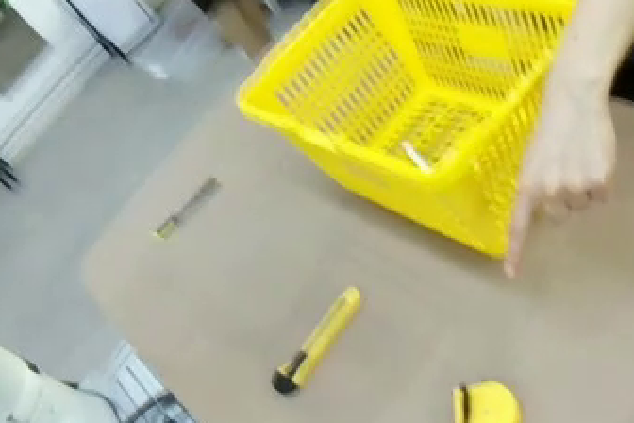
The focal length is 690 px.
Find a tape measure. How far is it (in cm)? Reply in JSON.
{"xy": [485, 416], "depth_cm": 60.7}
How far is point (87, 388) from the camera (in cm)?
111.9
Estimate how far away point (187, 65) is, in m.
3.187
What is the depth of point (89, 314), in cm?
247.9
